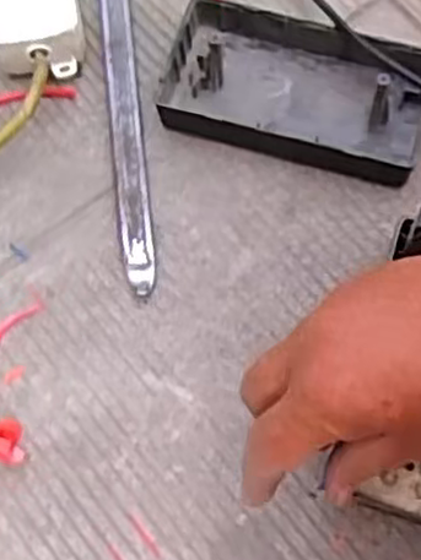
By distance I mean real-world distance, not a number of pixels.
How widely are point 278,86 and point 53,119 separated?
135mm

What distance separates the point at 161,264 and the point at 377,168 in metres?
0.132

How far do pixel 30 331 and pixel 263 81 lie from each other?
0.200m

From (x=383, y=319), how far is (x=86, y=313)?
21.0cm

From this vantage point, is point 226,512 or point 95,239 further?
point 95,239

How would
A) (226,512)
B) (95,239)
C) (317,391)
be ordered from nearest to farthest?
(317,391)
(226,512)
(95,239)

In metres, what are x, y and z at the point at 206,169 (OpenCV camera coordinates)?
(-0.002, -0.064, 0.502)

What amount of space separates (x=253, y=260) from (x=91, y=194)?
10.1 cm

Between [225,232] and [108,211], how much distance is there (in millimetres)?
67

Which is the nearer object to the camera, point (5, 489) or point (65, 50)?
point (5, 489)

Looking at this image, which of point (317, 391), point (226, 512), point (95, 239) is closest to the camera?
point (317, 391)

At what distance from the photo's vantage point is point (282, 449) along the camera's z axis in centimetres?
33.2

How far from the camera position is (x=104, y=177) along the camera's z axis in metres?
0.502

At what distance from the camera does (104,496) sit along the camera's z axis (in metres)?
0.446

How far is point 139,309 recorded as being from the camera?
0.477m

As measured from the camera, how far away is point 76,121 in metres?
0.520

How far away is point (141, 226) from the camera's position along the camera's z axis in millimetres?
485

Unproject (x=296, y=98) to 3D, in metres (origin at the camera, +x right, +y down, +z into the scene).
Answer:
(0.051, -0.108, 0.513)

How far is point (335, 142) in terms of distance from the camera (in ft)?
1.645

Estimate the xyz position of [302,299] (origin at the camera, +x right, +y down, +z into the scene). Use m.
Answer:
(0.051, 0.011, 0.471)

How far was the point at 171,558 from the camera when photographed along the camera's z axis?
0.433 metres

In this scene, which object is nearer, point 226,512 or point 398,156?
point 226,512

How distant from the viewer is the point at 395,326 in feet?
1.016
